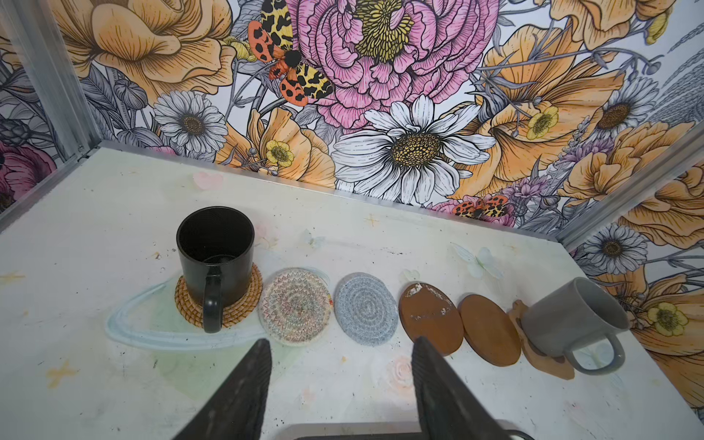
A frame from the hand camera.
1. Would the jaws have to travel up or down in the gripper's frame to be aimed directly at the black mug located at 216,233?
down
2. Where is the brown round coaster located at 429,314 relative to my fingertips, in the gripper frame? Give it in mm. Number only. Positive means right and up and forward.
144, -232, 228
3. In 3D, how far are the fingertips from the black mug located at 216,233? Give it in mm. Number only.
292
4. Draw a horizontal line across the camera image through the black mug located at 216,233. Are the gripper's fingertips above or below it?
below
